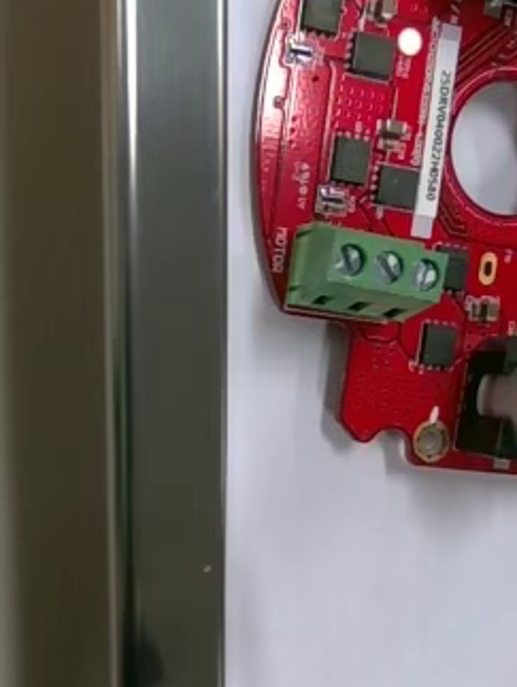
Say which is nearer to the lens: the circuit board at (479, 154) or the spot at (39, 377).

the spot at (39, 377)

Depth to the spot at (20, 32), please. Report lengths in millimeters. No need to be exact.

102mm

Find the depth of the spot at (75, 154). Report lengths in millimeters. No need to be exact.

105mm

